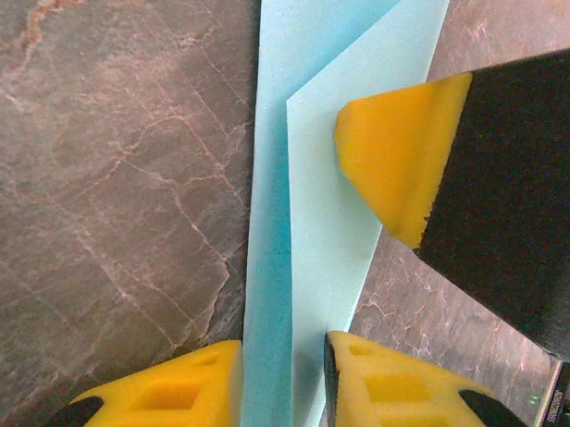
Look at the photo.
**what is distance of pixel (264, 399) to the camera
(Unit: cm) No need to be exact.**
approximately 10cm

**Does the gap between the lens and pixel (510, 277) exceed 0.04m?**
yes

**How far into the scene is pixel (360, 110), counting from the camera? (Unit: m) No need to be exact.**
approximately 0.09m

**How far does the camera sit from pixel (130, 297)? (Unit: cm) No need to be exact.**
approximately 8cm

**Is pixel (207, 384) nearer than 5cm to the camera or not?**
no

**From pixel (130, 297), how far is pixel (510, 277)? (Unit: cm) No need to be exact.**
approximately 8cm

